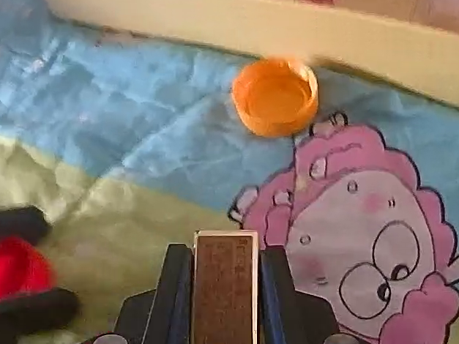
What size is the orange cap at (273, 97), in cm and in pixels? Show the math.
Physical span ≈ 3.1 cm
Endpoints: (232, 97), (317, 97)
Span in pixels = 317 - 232 = 85 px
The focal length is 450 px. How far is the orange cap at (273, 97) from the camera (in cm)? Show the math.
Depth = focal length · physical span / span in pixels = 450 · 3.1 / 85 = 16.4 cm
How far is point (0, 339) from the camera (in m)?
0.113
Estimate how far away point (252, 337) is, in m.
0.103
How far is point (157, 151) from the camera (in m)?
0.169
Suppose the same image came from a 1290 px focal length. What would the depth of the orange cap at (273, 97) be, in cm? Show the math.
Depth = focal length · physical span / span in pixels = 1290 · 3.1 / 85 = 47.0 cm
